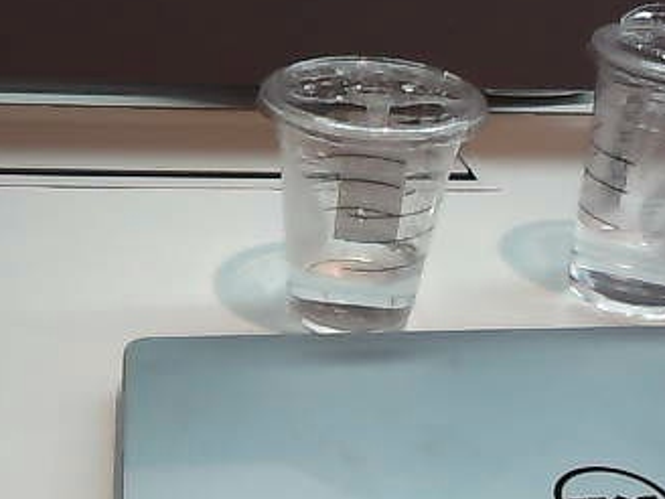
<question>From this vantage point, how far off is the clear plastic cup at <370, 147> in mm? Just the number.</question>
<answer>363</answer>
